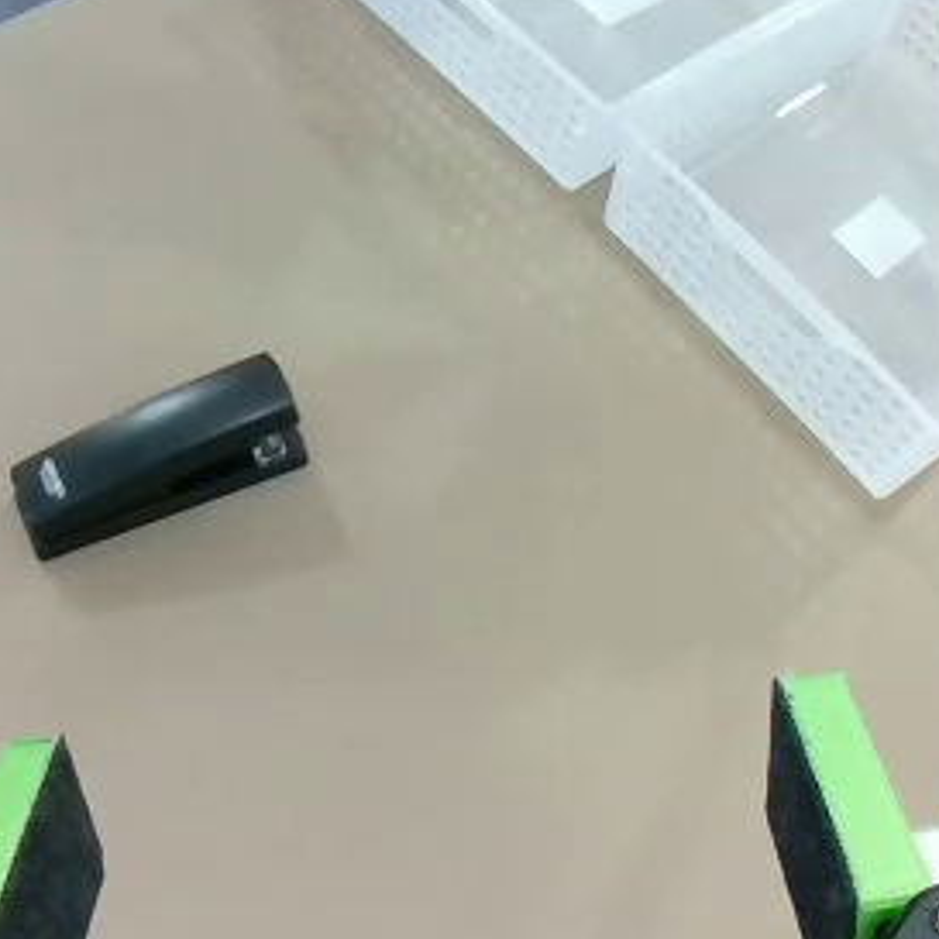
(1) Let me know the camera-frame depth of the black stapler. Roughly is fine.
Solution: 0.48 m
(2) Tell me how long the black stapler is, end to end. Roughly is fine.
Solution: 0.11 m
